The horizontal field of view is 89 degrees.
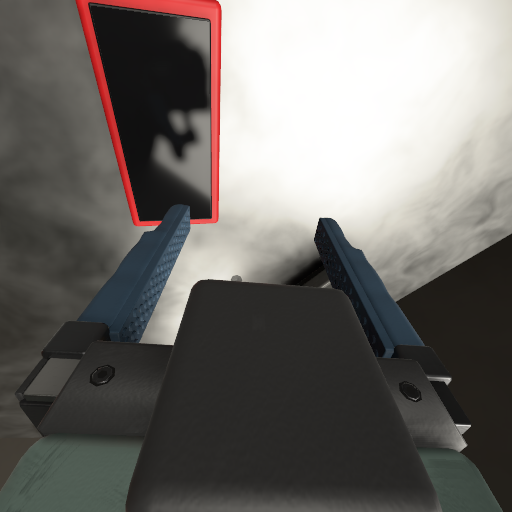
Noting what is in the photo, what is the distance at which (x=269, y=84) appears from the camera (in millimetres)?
177

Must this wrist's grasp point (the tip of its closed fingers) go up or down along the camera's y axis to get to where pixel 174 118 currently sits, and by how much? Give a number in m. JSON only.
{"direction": "up", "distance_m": 0.069}

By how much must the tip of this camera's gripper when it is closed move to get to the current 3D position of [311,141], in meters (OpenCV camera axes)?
(0.046, -0.072, 0.045)

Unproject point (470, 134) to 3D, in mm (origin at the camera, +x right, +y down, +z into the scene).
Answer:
(199, -112, 241)

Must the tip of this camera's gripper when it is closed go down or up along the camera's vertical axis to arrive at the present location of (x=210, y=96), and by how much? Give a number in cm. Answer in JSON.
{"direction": "up", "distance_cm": 8.1}

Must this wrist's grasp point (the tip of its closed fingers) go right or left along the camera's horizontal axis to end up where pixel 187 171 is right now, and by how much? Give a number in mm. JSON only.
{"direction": "left", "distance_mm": 50}

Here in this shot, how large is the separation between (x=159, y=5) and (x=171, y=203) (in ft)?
0.385

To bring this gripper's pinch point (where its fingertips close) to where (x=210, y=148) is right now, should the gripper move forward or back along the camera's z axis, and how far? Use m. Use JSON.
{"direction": "forward", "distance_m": 0.021}

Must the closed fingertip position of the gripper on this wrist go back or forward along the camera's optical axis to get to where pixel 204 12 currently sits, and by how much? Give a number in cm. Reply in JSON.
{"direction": "back", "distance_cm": 2.7}

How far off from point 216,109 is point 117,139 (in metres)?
0.069

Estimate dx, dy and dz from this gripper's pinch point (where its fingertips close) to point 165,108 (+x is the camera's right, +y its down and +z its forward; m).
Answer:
(-0.056, -0.072, -0.003)

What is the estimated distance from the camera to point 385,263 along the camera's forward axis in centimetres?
35.4

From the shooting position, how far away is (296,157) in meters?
0.219

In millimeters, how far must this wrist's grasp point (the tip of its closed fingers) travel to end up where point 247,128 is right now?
79

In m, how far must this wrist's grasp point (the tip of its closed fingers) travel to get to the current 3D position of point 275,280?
0.170

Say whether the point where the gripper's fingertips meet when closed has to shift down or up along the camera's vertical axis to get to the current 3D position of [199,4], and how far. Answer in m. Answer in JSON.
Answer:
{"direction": "up", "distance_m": 0.112}

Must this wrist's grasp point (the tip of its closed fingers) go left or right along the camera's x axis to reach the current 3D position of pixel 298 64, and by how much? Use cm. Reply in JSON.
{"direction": "right", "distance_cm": 2.9}

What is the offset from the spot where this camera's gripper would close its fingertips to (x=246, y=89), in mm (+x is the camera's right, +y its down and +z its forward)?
(-5, -92, 9)

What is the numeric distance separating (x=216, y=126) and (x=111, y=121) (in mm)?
66

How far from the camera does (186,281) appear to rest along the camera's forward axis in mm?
293
